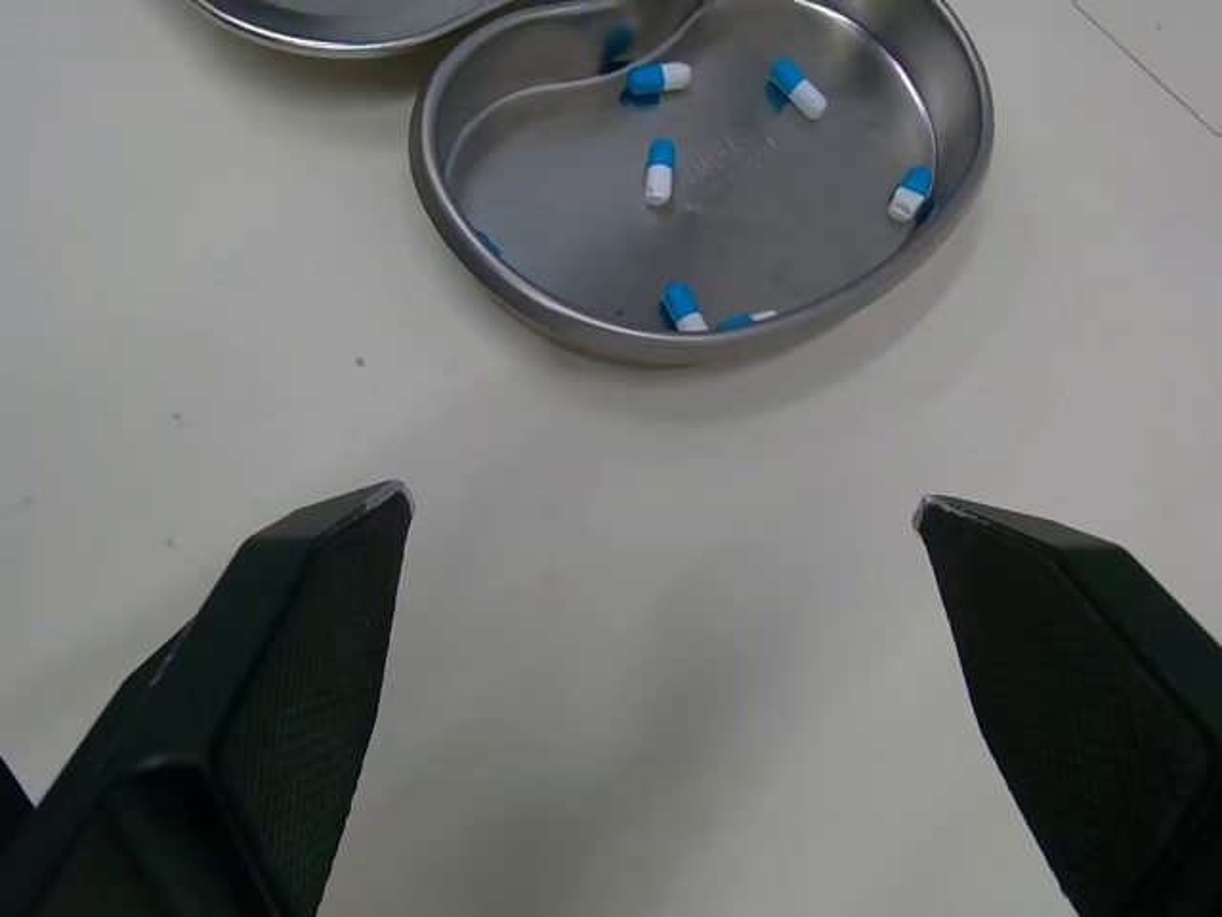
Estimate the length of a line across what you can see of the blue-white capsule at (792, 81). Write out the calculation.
True span: about 2.2 cm
Opposite edges: (776, 63), (822, 114)
Apparent span = sqrt((822 - 776)^2 + (114 - 63)^2) = 69 px
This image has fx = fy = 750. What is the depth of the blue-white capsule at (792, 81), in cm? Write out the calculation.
Distance from the camera = focal length * true span / apparent span = 750 * 2.2 / 69 = 23.9 cm
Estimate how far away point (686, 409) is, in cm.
19.2
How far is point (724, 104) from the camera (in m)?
0.229
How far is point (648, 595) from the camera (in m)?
0.172
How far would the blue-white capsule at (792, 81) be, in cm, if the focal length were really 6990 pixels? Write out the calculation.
Distance from the camera = focal length * true span / apparent span = 6990 * 2.2 / 69 = 222.9 cm
